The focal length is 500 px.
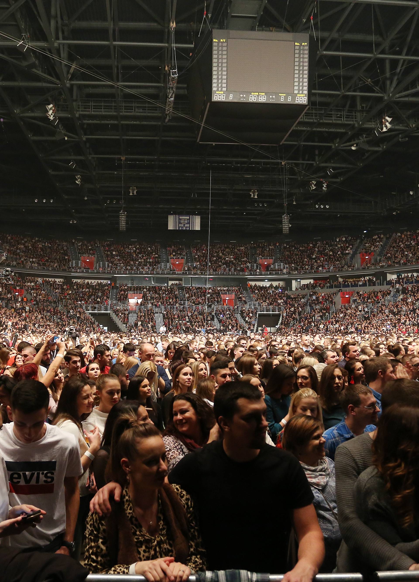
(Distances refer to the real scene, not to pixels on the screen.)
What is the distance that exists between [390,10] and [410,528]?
50.5 ft

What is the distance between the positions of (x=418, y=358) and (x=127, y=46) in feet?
43.6

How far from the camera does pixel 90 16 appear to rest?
1412 cm

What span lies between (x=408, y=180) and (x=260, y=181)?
9.54 m

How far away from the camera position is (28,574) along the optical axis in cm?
169

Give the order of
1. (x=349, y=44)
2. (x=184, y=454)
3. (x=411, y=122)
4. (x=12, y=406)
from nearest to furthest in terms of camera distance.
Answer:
(x=12, y=406), (x=184, y=454), (x=349, y=44), (x=411, y=122)

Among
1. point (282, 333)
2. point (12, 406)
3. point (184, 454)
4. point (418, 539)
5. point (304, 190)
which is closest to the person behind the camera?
point (418, 539)

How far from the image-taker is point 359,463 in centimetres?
233

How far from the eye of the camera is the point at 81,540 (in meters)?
3.27

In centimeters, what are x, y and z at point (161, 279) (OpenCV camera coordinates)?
(-427, -102, 4494)

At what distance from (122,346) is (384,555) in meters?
10.8

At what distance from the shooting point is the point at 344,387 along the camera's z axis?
4828 mm

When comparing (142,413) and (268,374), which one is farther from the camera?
(268,374)

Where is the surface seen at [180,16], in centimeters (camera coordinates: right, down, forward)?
(-76, -724, 1328)

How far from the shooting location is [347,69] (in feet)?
53.6

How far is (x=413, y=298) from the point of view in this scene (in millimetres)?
34031

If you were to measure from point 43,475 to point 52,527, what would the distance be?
29 cm

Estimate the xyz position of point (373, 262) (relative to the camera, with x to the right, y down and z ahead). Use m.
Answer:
(12.98, -2.27, 39.81)

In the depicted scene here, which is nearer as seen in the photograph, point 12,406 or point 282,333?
point 12,406

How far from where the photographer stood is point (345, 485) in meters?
2.28

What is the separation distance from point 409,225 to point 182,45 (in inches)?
1206

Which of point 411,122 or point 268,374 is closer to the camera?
point 268,374

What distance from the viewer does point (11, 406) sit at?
113 inches
